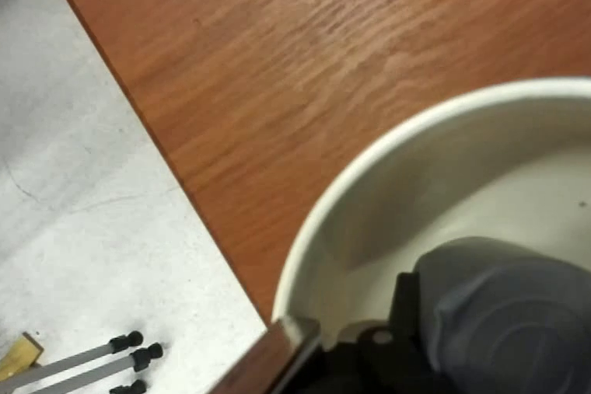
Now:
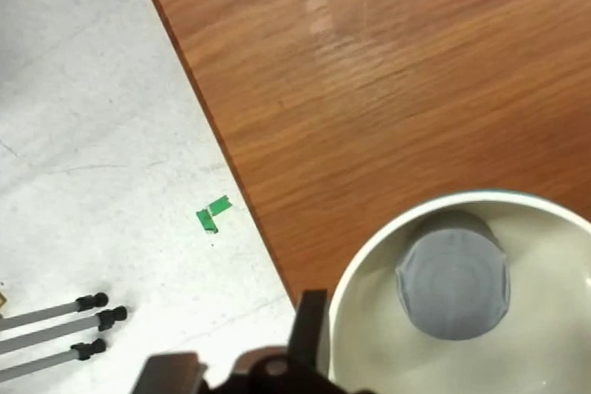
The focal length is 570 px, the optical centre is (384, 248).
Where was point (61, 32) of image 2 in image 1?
[64, 66]
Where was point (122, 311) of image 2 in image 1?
[157, 348]
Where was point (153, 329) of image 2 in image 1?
[191, 364]
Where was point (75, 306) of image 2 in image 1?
[110, 348]
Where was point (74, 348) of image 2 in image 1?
[112, 392]
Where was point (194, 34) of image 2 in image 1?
out of view
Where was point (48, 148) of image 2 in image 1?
[65, 187]
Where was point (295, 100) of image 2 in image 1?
[217, 10]
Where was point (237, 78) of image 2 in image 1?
out of view
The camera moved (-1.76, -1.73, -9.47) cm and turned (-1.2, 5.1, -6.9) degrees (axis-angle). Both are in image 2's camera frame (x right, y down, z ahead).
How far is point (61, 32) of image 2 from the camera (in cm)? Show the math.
Match in image 1: (64, 66)
Lens distortion: small
Corrected for the turn = (64, 66) rotated by (1.2, -5.1, 6.9) degrees = (18, 0)
Disparity in x = 18 - 61 = -43 px
Pixels from centre = 18 - 384 = -366 px
Depth = (focal length · move right - pixels from centre · move ahead) / disparity = (570 · (-1.76) - (-366) · (-9.47)) / (-43) = (-1003.2 - 3466.02) / (-43) = -4469.22 / (-43) = 103.9 cm
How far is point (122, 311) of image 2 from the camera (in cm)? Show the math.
Match in image 1: (157, 348)
Lens distortion: small
Corrected for the turn = (157, 348) rotated by (1.2, -5.1, 6.9) degrees = (87, 308)
Disparity in x = 87 - 122 = -35 px
Pixels from centre = 87 - 384 = -297 px
Depth = (focal length · move right - pixels from centre · move ahead) / disparity = (570 · (-1.76) - (-297) · (-9.47)) / (-35) = (-1003.2 - 2812.59) / (-35) = -3815.79 / (-35) = 109.0 cm
